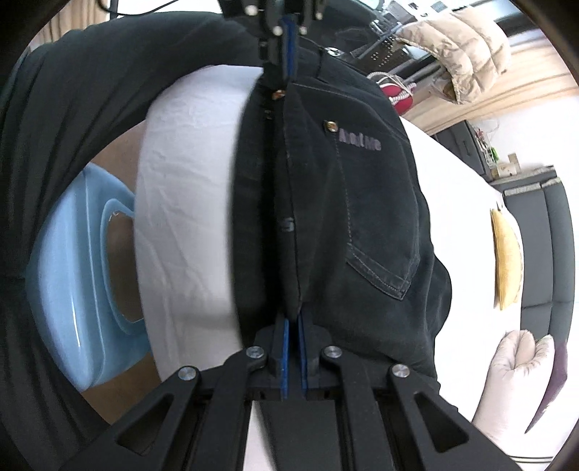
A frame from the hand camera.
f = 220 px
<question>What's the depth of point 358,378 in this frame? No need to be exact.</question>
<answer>approx. 7 centimetres</answer>
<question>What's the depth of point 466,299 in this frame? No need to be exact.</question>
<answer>approx. 37 centimetres</answer>
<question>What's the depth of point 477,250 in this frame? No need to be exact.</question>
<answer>approx. 44 centimetres</answer>
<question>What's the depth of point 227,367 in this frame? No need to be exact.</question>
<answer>approx. 7 centimetres</answer>
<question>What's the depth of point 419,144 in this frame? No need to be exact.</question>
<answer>approx. 30 centimetres</answer>
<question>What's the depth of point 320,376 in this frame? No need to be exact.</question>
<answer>approx. 7 centimetres</answer>
